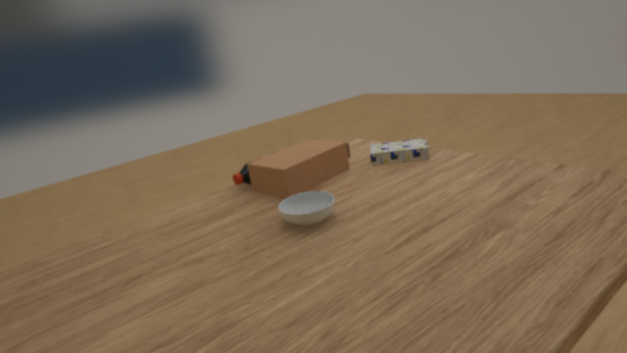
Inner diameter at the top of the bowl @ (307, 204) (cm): 11.4
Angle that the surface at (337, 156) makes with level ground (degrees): 90
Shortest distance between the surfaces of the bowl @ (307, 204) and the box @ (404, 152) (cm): 27.4
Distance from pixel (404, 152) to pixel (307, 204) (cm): 34.5
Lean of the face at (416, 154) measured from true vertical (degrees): 1
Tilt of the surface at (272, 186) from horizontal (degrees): 90
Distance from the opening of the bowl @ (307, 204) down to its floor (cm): 3.6
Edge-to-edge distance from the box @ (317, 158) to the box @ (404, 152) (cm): 6.0
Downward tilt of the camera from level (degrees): 18
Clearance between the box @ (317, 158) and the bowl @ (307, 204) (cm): 7.5
